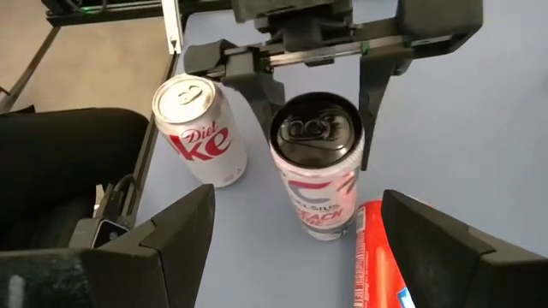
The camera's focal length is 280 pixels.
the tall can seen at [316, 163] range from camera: 16.3 centimetres.
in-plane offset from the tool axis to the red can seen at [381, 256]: Right by 7.3 centimetres, down by 9.5 centimetres.
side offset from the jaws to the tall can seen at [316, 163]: Right by 1.3 centimetres.
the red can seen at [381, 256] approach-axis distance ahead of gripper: 8.0 centimetres.
